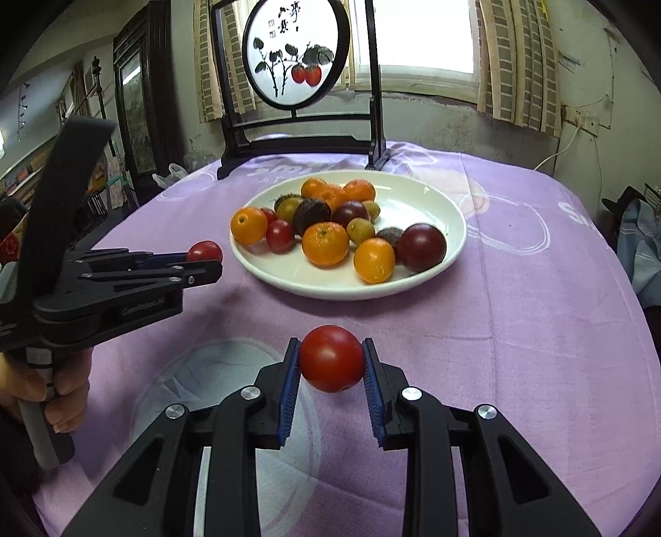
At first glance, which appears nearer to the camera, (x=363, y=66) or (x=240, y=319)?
(x=240, y=319)

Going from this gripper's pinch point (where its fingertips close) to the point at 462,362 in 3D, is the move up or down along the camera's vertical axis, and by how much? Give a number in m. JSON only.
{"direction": "down", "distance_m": 0.023}

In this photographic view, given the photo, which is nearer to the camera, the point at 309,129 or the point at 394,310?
the point at 394,310

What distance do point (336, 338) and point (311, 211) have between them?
16.3cm

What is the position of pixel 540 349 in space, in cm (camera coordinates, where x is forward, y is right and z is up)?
(15.1, 17.1, -5.6)

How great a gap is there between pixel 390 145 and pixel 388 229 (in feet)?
1.271

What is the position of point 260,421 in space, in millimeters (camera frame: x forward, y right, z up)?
(68, -22, -43)

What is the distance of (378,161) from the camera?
0.414 meters

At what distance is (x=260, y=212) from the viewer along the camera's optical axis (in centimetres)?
23.7

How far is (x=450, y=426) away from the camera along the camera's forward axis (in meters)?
0.065

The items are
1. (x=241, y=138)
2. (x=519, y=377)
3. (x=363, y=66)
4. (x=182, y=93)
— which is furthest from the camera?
(x=182, y=93)

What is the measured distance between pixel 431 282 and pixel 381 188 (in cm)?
17.6

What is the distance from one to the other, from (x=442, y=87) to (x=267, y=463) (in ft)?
3.750

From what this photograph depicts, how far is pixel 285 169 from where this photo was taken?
462 mm

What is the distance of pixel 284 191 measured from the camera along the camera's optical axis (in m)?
0.337

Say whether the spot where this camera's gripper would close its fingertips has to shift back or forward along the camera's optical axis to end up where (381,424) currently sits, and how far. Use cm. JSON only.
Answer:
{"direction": "back", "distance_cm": 5.9}

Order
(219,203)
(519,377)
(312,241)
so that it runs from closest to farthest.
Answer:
(519,377), (312,241), (219,203)

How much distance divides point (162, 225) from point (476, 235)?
471 mm

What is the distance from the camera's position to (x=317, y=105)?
0.940m

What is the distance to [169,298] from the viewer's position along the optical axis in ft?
0.385

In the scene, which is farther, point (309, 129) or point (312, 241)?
point (309, 129)

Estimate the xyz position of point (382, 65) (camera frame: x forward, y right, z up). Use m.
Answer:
(0.763, 0.210, 0.901)

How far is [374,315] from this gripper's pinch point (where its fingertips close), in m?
0.081

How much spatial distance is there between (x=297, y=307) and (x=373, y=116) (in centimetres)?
36.0

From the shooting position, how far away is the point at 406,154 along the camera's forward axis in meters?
0.477

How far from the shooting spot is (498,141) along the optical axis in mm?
747

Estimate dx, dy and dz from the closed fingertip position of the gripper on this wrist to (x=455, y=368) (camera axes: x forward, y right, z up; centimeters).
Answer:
(3.1, 8.7, -2.6)
